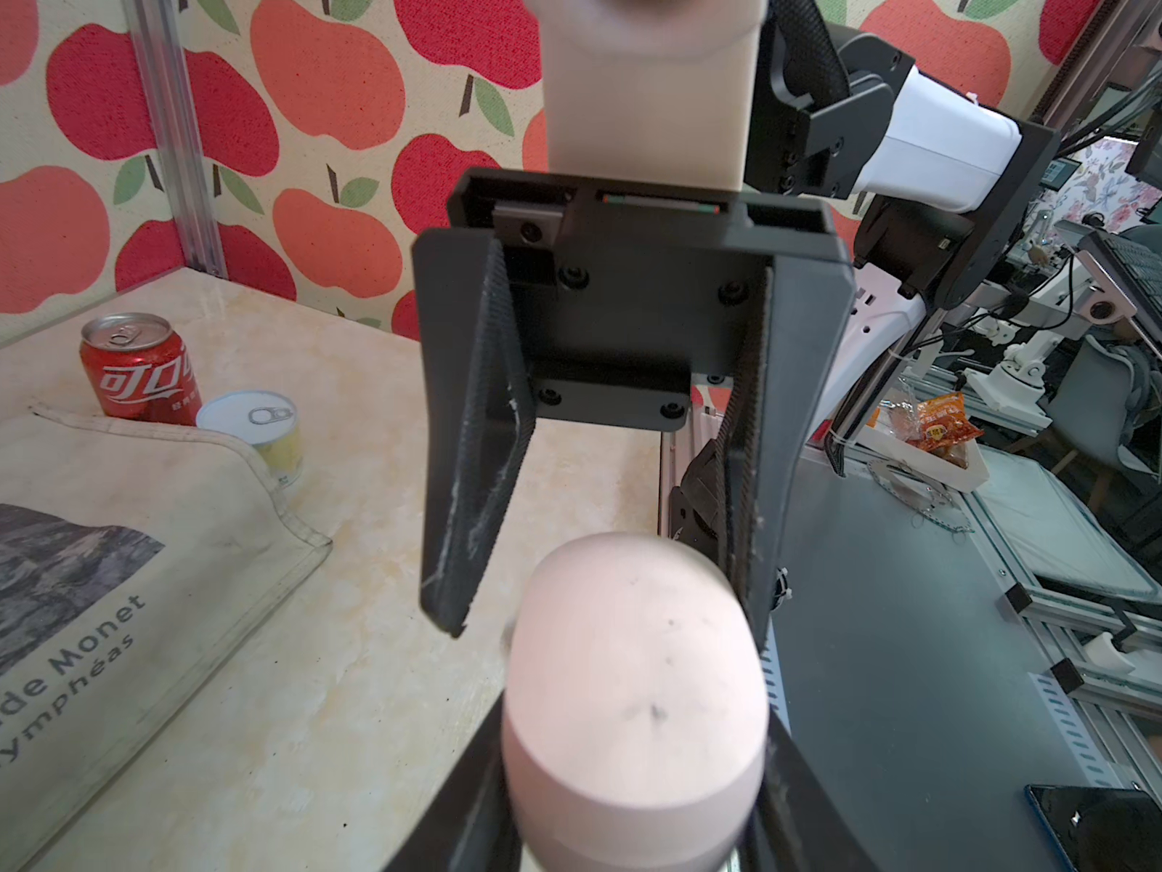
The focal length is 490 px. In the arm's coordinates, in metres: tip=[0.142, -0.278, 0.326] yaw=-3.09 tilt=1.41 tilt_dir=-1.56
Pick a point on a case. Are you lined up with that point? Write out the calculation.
Case: pixel (632, 681)
Where the gripper would land if it went straight down: (629, 703)
Error right in the image ~ -0.008 m
Error up in the image ~ -0.011 m, after correcting for the viewing angle (in raw pixels, the point is above the landing spot)
Image right, in the arm's axes = (cos(yaw), sin(yaw)) = (cos(-3.09), sin(-3.09)) = (-0.999, -0.052)
Image up, in the arm's axes = (-sin(yaw), cos(yaw)) = (0.052, -0.999)
Move = error right * image right + error up * image up = -0.008 * (-0.999, -0.052) + (-0.011) * (0.052, -0.999) = (0.007, 0.011) m
New position = tip + move = (0.142, -0.278) + (0.007, 0.011) = (0.149, -0.267) m
Distance to move = sqrt(0.007**2 + 0.011**2) = 0.013 m
Lined up (within 0.02 m)? 0.013 < 0.02, so yes
